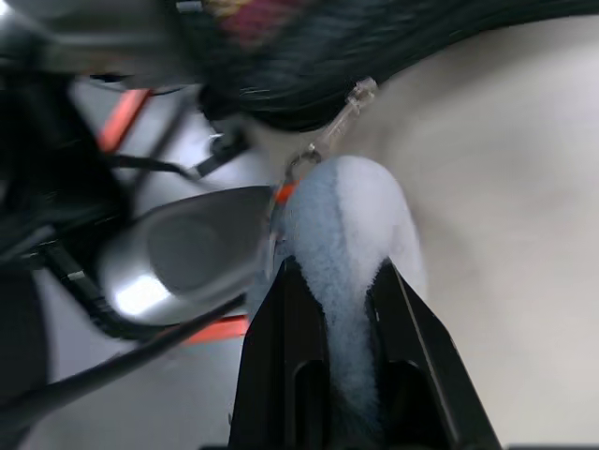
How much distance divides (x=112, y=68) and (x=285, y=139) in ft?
0.77

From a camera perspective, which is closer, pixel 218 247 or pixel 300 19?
pixel 300 19

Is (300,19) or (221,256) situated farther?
(221,256)

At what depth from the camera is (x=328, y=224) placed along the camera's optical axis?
77mm

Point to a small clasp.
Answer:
(328, 142)

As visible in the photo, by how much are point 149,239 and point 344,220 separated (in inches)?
8.85

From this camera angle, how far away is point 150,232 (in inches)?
10.64

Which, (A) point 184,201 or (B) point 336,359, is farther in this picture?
(A) point 184,201

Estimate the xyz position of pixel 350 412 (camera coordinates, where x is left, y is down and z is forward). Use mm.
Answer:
(-10, 33, 65)

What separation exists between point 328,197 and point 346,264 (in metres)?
0.02

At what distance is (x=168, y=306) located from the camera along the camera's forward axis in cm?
27.0

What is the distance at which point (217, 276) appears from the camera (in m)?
0.29

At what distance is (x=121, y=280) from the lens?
0.27 m

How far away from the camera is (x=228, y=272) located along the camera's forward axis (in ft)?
0.98

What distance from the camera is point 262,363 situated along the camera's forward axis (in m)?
0.06

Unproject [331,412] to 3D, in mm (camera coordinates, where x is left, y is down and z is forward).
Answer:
(-7, 33, 65)

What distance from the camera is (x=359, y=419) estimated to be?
65 mm

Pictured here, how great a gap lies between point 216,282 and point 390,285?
0.23 metres
